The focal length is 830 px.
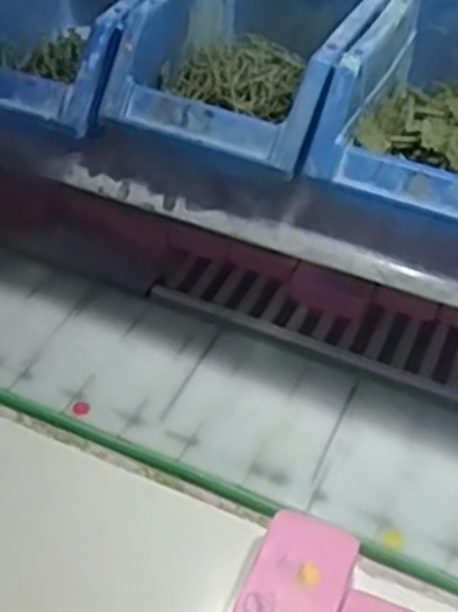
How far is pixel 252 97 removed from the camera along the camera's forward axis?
1.684ft

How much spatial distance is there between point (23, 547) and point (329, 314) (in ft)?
0.849

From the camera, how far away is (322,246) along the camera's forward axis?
46.6cm

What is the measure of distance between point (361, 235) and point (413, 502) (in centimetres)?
15.2

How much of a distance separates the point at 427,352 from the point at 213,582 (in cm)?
22.7

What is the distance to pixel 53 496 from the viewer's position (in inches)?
18.03

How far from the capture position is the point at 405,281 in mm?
449

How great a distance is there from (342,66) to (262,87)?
84 millimetres

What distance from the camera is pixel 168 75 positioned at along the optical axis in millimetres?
523

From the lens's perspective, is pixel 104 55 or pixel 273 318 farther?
pixel 273 318

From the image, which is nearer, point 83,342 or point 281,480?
point 281,480

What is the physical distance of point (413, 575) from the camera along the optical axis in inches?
16.72

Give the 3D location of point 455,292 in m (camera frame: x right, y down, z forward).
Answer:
(0.120, -0.007, 0.444)

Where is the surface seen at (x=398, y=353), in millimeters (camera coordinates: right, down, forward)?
(113, 32, 558)

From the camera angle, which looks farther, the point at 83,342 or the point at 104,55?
the point at 83,342

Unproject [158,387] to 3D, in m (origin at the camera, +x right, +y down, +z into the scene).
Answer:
(-0.043, 0.050, 0.507)

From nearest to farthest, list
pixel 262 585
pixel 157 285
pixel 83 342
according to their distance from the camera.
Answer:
pixel 262 585, pixel 83 342, pixel 157 285

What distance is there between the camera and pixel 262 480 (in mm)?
464

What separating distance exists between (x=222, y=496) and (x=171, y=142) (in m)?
0.210

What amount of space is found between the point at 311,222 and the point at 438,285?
8.1cm

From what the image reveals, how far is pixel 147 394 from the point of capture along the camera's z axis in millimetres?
501

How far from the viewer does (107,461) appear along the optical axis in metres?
0.475

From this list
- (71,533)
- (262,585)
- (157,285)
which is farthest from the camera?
(157,285)
